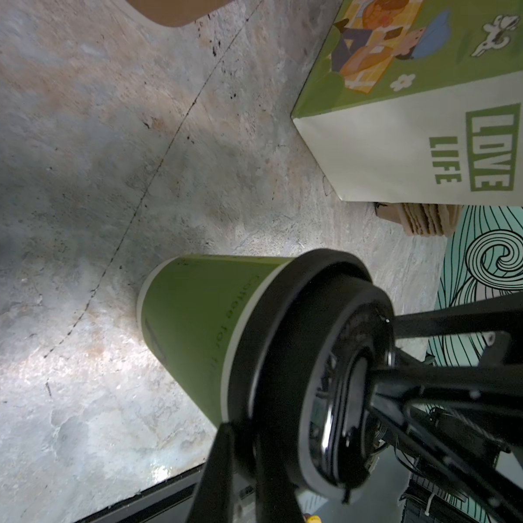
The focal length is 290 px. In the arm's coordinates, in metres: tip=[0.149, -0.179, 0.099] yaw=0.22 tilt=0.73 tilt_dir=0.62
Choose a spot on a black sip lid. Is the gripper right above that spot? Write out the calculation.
Black sip lid: at (316, 362)
Where the gripper would land: (192, 398)
Error right in the picture ≈ 0.013 m
Error up in the picture ≈ 0.028 m
Picture right, in the arm's axes = (cos(yaw), sin(yaw)) = (cos(0.22), sin(0.22)) = (0.976, 0.218)
Picture up, in the arm's axes = (-sin(yaw), cos(yaw)) = (-0.218, 0.976)
Move = error right × picture right + error up × picture up = 0.013 × (0.976, 0.218) + 0.028 × (-0.218, 0.976) = (0.007, 0.030) m
New position = tip + move = (0.149, -0.179) + (0.007, 0.030) = (0.156, -0.149) m
Length of the move = √(0.007² + 0.030²) = 0.031 m
Lined up (within 0.02 m)? 0.031 ≥ 0.02, so no
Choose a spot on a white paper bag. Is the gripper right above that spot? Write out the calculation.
White paper bag: at (461, 113)
Where the gripper would land: (192, 398)
Error right in the picture ≈ 0.167 m
Error up in the picture ≈ 0.117 m
Picture right, in the arm's axes = (cos(yaw), sin(yaw)) = (cos(0.22), sin(0.22)) = (0.976, 0.218)
Picture up, in the arm's axes = (-sin(yaw), cos(yaw)) = (-0.218, 0.976)
Move = error right × picture right + error up × picture up = 0.167 × (0.976, 0.218) + 0.117 × (-0.218, 0.976) = (0.137, 0.151) m
New position = tip + move = (0.149, -0.179) + (0.137, 0.151) = (0.286, -0.028) m
Length of the move = √(0.137² + 0.151²) = 0.204 m
Lined up (within 0.02 m)? 0.204 ≥ 0.02, so no
